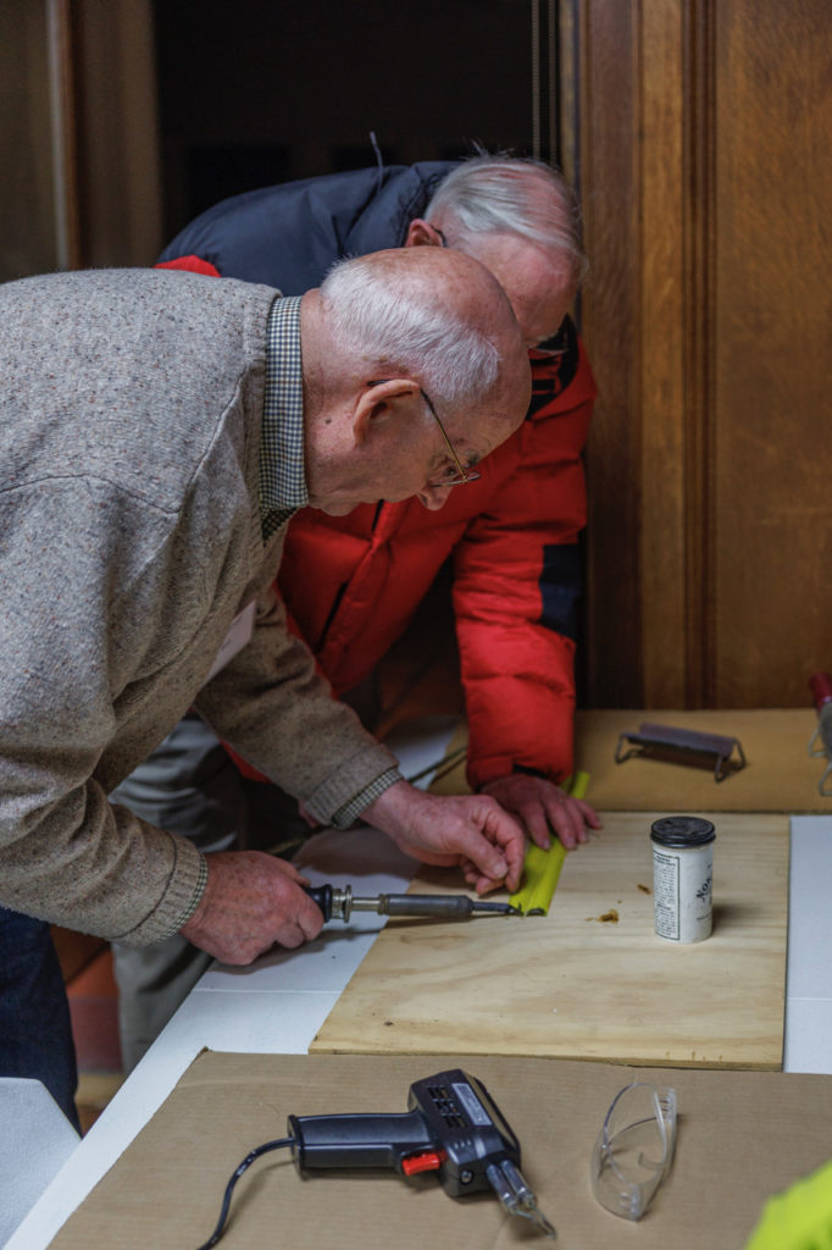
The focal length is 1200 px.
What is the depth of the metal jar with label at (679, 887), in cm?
112.2
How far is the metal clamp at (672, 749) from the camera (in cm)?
166.9
